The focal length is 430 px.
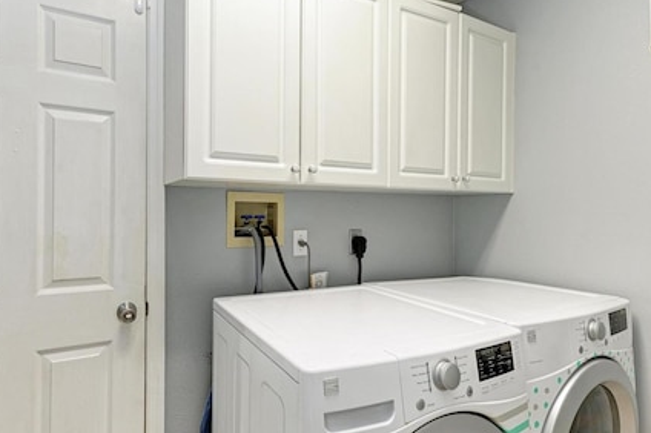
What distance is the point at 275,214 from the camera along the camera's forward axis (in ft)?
5.83

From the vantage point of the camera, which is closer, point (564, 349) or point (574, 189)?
point (564, 349)

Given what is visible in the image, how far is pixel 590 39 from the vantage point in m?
1.82

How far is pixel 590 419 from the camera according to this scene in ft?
5.32

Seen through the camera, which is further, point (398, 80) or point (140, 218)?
point (398, 80)

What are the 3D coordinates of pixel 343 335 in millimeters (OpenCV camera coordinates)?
(38, 306, 1125)

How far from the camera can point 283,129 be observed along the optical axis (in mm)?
1397

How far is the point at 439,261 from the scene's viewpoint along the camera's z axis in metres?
2.34

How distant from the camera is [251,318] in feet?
4.15

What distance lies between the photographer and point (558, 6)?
1.92m

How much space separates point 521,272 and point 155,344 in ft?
5.29

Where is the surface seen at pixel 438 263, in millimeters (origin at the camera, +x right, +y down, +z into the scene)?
(573, 243, 2338)

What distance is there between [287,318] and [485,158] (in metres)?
1.22

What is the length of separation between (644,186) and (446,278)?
855 mm

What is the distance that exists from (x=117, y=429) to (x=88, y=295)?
1.53ft

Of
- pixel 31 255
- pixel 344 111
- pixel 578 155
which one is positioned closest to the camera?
pixel 31 255

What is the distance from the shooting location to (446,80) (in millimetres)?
1833

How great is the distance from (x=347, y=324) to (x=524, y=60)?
154 cm

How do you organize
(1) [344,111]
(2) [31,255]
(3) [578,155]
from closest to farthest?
1. (2) [31,255]
2. (1) [344,111]
3. (3) [578,155]

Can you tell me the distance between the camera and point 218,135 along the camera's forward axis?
127 centimetres

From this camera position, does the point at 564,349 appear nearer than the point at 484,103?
Yes

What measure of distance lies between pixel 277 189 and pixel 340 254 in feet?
1.44

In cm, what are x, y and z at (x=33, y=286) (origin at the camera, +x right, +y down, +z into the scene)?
(-91, 22, 123)
